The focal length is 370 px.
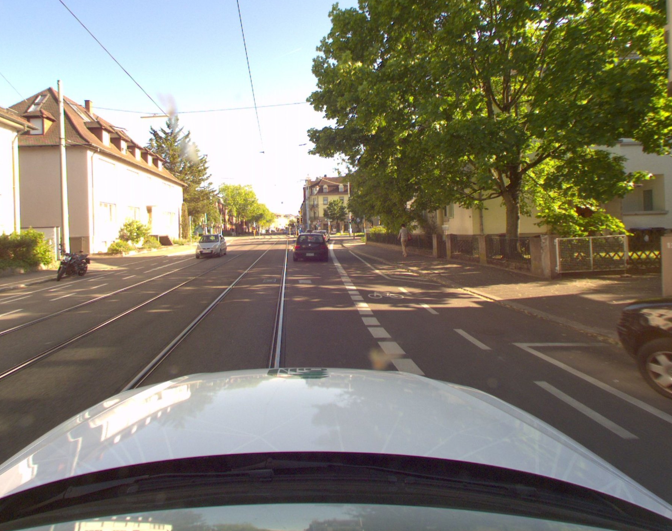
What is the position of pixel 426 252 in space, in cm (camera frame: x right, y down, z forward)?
(450, -73, 1953)

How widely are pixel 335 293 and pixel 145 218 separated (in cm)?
2977

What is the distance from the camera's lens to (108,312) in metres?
7.01

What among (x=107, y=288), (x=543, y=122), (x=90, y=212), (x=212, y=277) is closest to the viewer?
(x=543, y=122)

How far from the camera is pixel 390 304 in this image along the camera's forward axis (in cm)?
780

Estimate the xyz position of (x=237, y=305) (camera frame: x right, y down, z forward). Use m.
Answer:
(-2.08, 0.81, 7.48)

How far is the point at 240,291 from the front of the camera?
30.3 ft

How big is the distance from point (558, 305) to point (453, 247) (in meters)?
8.96

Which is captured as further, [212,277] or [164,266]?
[164,266]

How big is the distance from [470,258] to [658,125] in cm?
711

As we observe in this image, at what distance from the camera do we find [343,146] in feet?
40.0

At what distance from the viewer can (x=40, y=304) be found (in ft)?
26.2

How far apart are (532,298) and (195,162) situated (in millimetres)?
47224

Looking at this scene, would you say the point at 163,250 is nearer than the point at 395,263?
No

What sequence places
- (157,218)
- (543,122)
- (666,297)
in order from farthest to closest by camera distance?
1. (157,218)
2. (543,122)
3. (666,297)

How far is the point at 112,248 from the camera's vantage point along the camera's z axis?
23.5 meters

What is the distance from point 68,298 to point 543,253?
500 inches

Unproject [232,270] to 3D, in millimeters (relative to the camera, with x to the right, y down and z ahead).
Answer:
(-4156, 177, 14171)

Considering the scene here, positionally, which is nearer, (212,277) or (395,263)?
(212,277)

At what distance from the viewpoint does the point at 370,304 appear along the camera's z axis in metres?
7.88

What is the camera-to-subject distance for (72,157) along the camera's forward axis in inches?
866

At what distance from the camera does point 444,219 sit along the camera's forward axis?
22.0 metres

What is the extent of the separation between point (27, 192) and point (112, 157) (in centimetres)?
622
